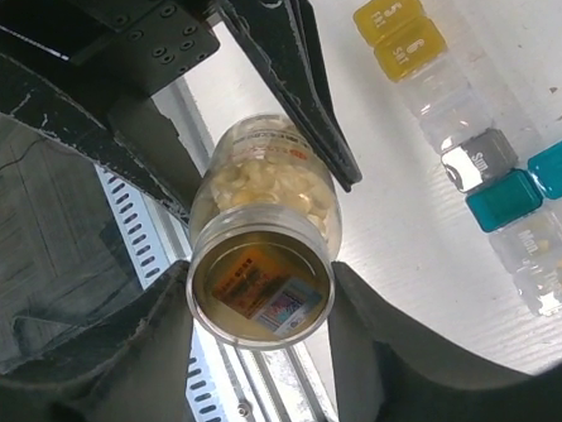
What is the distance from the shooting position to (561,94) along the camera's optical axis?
31.2 cm

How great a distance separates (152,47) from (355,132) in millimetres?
209

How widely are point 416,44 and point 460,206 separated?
0.11 metres

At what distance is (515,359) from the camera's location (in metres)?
0.32

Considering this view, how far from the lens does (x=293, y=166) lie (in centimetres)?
15.1

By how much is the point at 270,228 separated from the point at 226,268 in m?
0.02

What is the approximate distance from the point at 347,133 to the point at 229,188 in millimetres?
233

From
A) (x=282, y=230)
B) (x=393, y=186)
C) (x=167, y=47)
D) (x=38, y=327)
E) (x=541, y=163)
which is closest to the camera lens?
(x=282, y=230)

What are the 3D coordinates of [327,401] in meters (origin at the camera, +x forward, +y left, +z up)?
(0.070, -0.007, -0.027)

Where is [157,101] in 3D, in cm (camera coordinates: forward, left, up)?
(43.4, 11.0, 9.7)

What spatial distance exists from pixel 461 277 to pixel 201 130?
23.5cm

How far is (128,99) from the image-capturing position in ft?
0.61

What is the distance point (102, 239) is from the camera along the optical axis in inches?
56.94

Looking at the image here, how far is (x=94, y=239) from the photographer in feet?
4.79

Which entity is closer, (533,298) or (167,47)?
(167,47)

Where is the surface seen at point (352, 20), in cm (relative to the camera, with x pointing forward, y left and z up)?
(36.4, -5.3, 14.1)

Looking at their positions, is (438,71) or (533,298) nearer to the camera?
(533,298)

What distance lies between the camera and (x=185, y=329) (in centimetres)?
9.1

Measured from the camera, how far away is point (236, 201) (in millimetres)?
145

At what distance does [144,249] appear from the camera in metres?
0.45

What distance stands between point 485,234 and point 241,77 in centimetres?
22.0

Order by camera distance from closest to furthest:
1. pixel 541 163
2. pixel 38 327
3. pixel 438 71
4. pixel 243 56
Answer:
pixel 541 163, pixel 438 71, pixel 243 56, pixel 38 327

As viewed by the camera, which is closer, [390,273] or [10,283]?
[390,273]
